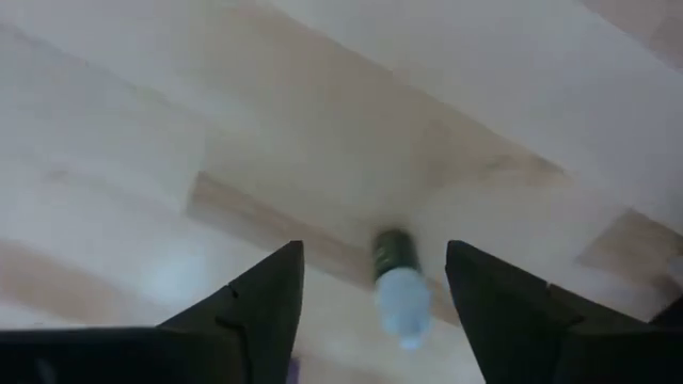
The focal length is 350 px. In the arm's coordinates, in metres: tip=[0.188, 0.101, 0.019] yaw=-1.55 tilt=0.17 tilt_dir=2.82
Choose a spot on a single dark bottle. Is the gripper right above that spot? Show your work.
Single dark bottle: at (397, 280)
Going straight down, the gripper lands at: (374, 201)
Gap right in the image ≈ 0.009 m
Gap up in the image ≈ -0.013 m
Image right, in the arm's axes = (cos(yaw), sin(yaw)) = (cos(-1.55), sin(-1.55)) = (0.021, -1.000)
Image up, in the arm's axes = (-sin(yaw), cos(yaw)) = (1.000, 0.021)
Move = gap right × image right + gap up × image up = 0.009 × (0.021, -1.000) + (-0.013) × (1.000, 0.021) = (-0.013, -0.009) m
New position = tip + move = (0.188, 0.101) + (-0.013, -0.009) = (0.175, 0.092) m
Distance to move = √((-0.013)² + (-0.009)²) = 0.016 m
Lined up (within 0.02 m)? 0.016 < 0.02, so yes
